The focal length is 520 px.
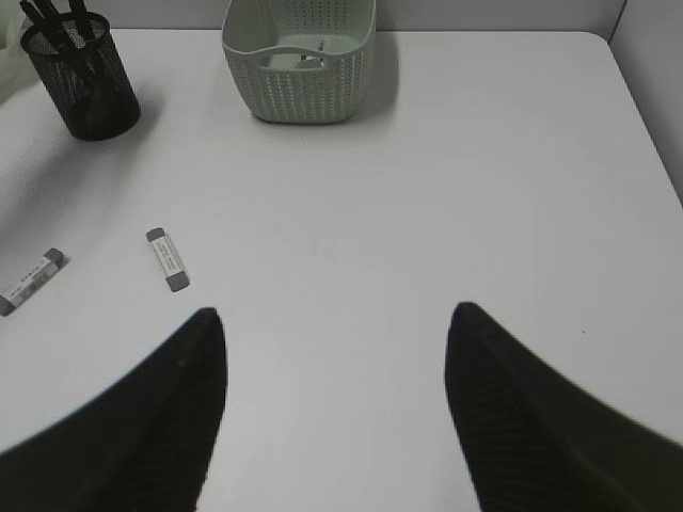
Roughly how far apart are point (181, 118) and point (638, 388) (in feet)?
1.592

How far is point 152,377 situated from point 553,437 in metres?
0.062

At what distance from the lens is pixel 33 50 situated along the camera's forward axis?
49.7 centimetres

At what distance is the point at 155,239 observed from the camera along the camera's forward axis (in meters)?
0.449

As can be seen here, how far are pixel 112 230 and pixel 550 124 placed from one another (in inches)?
17.11

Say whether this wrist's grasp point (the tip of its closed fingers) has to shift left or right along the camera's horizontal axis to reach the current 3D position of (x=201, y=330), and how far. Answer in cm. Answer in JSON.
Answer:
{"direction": "left", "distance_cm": 2.7}

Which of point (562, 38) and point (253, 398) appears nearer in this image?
point (253, 398)

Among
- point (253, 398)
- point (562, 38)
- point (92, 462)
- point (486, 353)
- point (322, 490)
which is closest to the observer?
point (92, 462)

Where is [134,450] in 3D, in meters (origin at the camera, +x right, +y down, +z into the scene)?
(-0.028, 0.029, 0.071)

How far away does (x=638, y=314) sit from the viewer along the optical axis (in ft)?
1.296

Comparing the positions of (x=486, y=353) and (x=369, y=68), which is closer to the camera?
(x=486, y=353)

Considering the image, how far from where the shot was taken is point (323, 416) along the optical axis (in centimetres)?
35.5

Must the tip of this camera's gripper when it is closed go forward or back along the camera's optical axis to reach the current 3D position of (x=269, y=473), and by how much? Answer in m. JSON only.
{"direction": "forward", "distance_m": 0.212}

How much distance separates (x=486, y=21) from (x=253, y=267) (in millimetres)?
437

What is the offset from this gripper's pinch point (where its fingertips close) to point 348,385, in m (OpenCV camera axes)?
(0.005, 0.079, 0.246)

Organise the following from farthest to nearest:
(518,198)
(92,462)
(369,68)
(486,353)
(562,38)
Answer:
(562,38) > (369,68) > (518,198) > (486,353) > (92,462)

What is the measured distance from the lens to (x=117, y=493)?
0.213ft

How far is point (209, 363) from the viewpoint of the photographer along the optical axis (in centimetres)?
10.6

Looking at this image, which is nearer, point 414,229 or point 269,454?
point 269,454

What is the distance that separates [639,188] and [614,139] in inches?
2.63

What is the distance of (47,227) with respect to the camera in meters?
0.475

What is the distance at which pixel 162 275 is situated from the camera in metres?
0.435

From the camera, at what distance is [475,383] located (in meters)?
0.100

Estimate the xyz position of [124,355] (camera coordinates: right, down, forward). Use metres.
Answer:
(-0.162, 0.088, 0.390)

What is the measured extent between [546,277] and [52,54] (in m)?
0.467

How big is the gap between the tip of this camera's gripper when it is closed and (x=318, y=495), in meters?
0.243

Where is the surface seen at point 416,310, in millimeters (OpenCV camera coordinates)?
(56, 57, 403)
